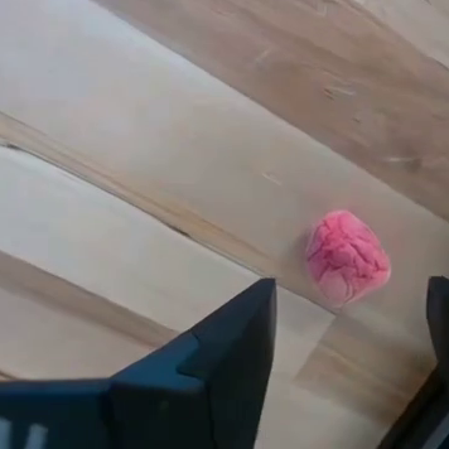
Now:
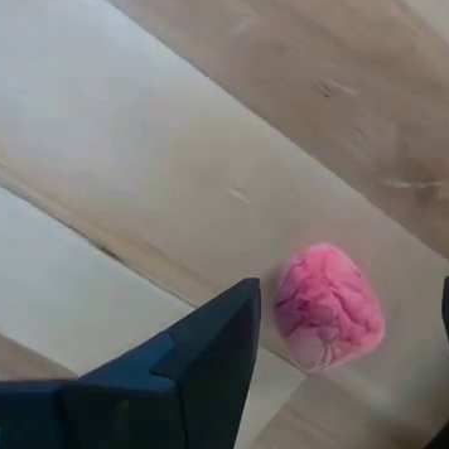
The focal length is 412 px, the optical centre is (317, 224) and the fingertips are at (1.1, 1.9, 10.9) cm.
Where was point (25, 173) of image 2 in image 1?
[113, 176]
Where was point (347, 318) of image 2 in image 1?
[361, 260]
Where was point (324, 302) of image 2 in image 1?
[343, 250]
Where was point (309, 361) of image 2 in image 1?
[336, 295]
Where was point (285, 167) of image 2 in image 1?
[304, 154]
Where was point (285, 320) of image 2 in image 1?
[316, 268]
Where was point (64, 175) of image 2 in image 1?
[141, 175]
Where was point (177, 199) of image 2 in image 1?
[224, 186]
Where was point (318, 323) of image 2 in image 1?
[340, 265]
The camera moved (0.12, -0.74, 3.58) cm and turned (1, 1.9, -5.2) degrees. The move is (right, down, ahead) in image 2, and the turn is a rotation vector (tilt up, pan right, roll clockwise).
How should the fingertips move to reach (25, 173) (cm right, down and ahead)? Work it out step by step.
Match in image 1: (113, 176)
Lens distortion: small
Corrected for the turn = (113, 176) rotated by (-1, -1.9, 5.2) degrees = (101, 163)
Shift in x = 101 − 25 = 76 px
Pixels from centre = 101 − 317 = -216 px
Depth = (focal length × move right − pixels from centre × move ahead) / shift = (412 × 0.12 − (-216) × 3.58) / 76 = (49.44 − (-773.28)) / 76 = 822.72 / 76 = 10.8 cm
Right of the camera ≈ -7.8 cm
Down from the camera ≈ -1.4 cm
Offset = (right, down, depth) − fingertips = (-7.8, -1.4, 10.8) − (1.1, 1.9, 10.9) = (-8.9, -3.3, -0.1) cm
Would the fingertips close on that exact spot? no
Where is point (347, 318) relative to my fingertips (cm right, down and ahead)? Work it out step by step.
Match in image 1: (361, 260)
Lens distortion: small
Corrected for the turn = (361, 260) rotated by (-1, -1.9, 5.2) degrees = (344, 270)
Shift in y = 270 − 318 = -48 px
Pixels from centre = 270 − 224 = 46 px
Depth = (focal length × move down − pixels from centre × move ahead) / shift = (412 × (-0.74) − 46 × 3.58) / (-48) = (-304.88 − 164.68) / (-48) = -469.56 / (-48) = 9.8 cm
Right of the camera = (x − centre x) × depth / focal length = (347 − 317) × 9.8 / 412 = 0.7 cm
Down from the camera = (y − centre y) × depth / focal length = (318 − 224) × 9.8 / 412 = 2.2 cm
Offset = (right, down, depth) − fingertips = (0.7, 2.2, 9.8) − (1.1, 1.9, 10.9) = (-0.4, 0.3, -1.1) cm
Would the fingertips close on that exact spot? yes
